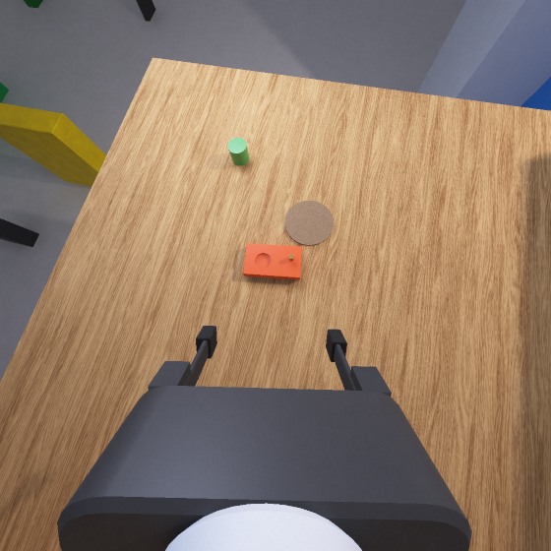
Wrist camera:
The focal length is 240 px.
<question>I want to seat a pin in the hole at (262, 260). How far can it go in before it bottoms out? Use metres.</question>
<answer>About 0.005 m</answer>
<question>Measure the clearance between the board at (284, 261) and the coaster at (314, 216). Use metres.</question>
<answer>About 0.010 m</answer>
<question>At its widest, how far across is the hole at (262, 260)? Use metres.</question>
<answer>About 0.028 m</answer>
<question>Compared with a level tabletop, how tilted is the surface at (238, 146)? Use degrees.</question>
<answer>About 1°</answer>
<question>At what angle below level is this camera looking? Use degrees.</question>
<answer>About 76°</answer>
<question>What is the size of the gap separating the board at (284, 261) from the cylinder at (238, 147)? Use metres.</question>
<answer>About 0.176 m</answer>
